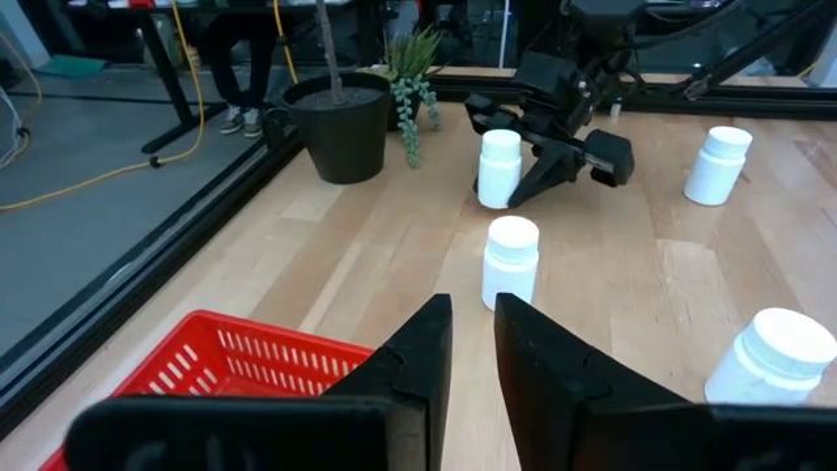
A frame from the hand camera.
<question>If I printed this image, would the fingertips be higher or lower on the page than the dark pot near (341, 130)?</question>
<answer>Lower</answer>
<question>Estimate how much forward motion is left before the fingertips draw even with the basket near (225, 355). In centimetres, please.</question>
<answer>14.1</answer>
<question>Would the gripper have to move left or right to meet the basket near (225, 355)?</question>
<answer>left</answer>
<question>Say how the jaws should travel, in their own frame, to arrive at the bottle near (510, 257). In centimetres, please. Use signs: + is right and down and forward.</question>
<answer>(5.0, 5.6, 17.6)</answer>
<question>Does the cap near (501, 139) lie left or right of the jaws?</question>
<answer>right</answer>
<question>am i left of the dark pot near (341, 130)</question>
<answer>No</answer>
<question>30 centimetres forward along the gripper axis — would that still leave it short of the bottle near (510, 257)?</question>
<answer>No</answer>
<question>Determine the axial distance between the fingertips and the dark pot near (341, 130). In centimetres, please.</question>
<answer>35.2</answer>
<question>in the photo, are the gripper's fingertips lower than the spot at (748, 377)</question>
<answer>No</answer>
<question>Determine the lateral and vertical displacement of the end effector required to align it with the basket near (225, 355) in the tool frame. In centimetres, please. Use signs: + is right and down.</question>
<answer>(-14.2, 11.3)</answer>
